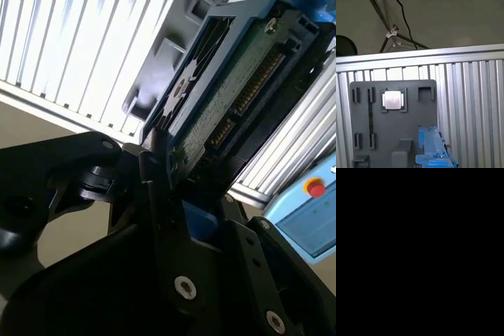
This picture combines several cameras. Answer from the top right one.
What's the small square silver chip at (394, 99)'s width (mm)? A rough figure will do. around 43 millimeters
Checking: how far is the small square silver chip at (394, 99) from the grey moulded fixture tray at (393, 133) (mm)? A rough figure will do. around 81 millimeters
